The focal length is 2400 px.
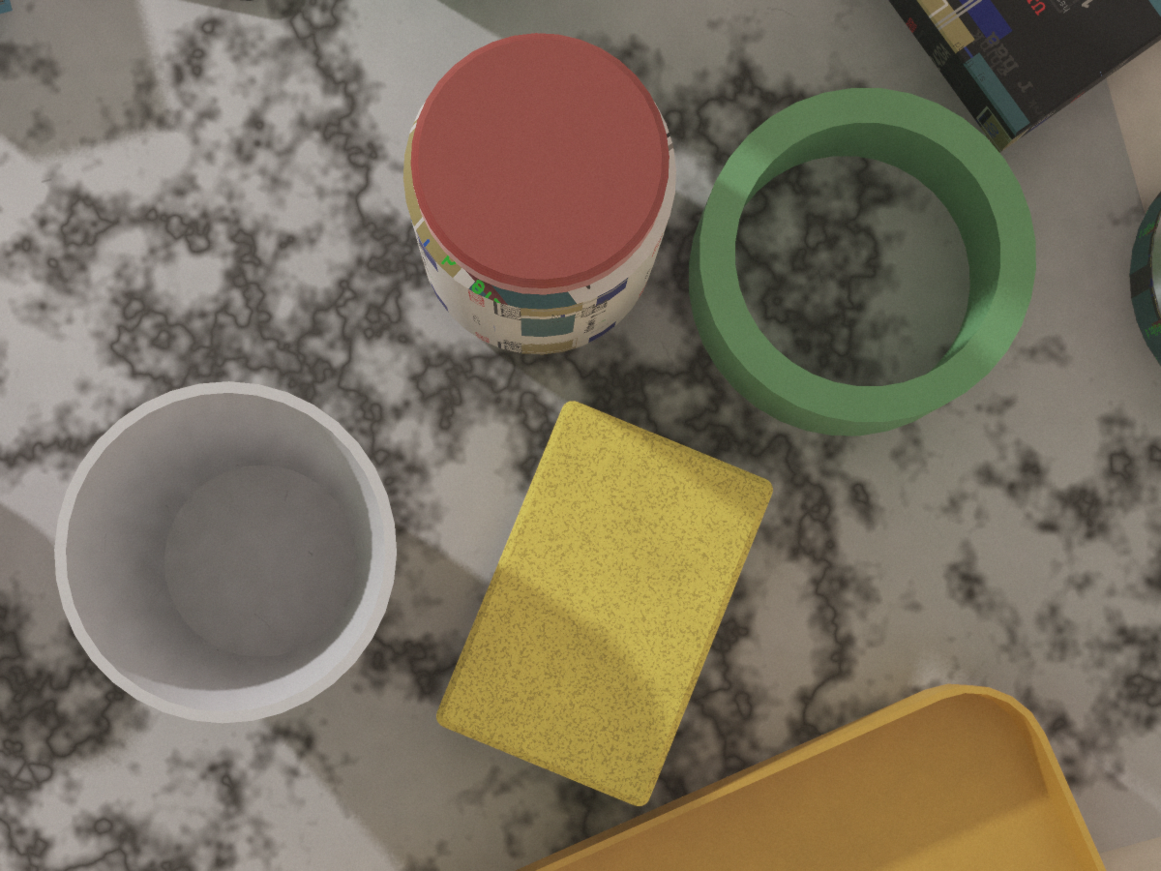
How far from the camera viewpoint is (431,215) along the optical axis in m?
0.60

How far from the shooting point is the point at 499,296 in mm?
619

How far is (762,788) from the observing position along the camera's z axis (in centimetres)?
71.4

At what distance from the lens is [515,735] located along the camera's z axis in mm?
682

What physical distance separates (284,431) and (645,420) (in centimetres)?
11.7

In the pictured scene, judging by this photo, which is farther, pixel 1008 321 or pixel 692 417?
pixel 692 417

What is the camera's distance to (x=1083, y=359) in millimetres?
730

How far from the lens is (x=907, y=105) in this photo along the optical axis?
0.69 m

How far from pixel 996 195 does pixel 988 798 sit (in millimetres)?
180

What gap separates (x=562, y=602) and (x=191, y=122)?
188 mm

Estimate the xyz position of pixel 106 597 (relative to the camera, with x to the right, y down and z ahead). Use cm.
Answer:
(-13.0, 4.5, 65.9)

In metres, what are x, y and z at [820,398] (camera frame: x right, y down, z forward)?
(0.068, -0.011, 0.679)

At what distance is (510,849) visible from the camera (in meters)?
0.71

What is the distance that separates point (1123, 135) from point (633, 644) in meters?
0.22

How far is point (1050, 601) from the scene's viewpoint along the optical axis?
0.72 meters
